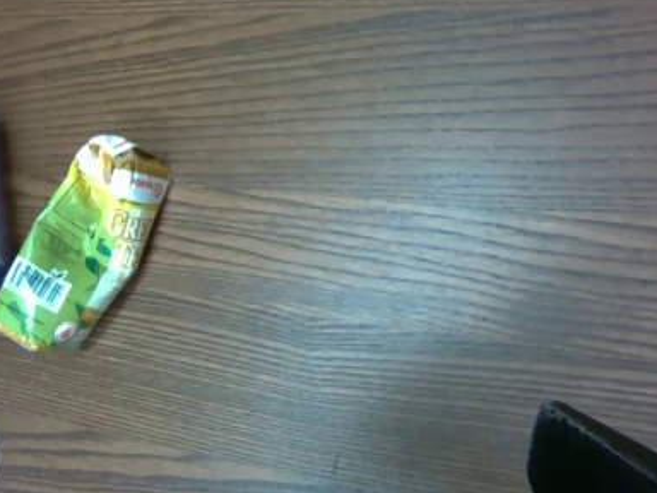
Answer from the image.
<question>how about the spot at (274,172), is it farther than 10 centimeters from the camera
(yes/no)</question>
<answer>Yes.</answer>
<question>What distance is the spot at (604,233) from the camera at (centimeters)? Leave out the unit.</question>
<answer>31.4</answer>
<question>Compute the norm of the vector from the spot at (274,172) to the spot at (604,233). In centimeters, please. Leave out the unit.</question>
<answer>18.6</answer>
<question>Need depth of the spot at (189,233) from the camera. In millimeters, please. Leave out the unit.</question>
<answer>349</answer>
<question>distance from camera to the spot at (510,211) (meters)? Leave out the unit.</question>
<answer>0.322</answer>
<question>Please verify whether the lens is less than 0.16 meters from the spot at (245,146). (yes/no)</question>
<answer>No.</answer>
